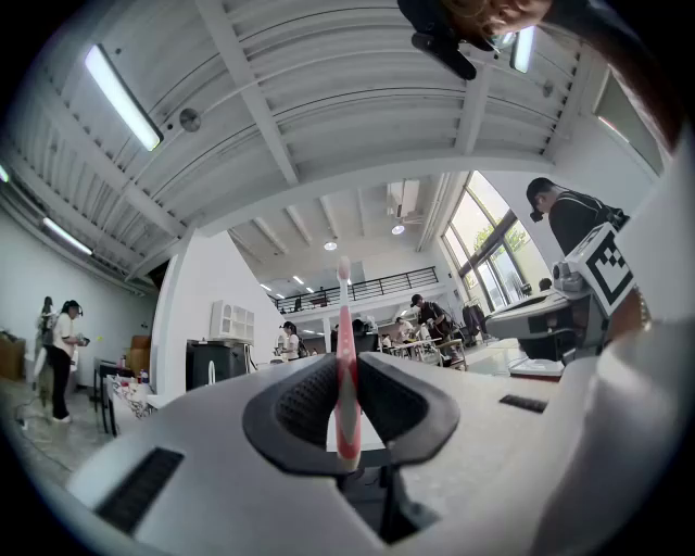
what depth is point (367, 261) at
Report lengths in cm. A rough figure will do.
764 centimetres

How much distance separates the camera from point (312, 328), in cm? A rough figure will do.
743 centimetres

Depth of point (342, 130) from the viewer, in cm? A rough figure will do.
124 centimetres

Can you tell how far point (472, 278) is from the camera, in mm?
4788 millimetres

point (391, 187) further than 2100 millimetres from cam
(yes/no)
yes

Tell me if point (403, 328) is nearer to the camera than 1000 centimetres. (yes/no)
yes

